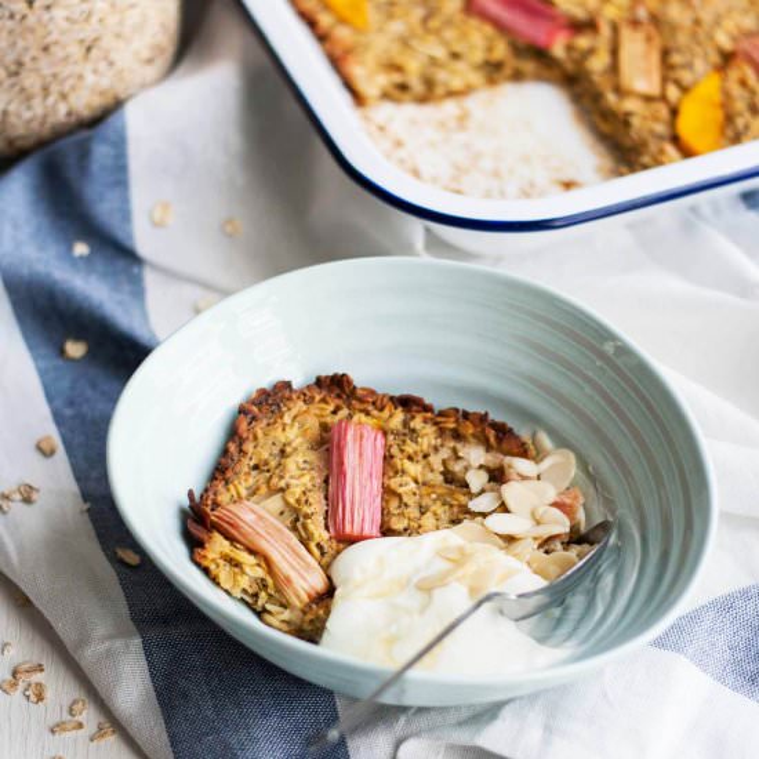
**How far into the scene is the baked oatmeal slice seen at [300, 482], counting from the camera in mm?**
546 millimeters

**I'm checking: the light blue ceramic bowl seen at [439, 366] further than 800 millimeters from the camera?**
no

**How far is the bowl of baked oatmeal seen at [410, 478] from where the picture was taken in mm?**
551 millimeters

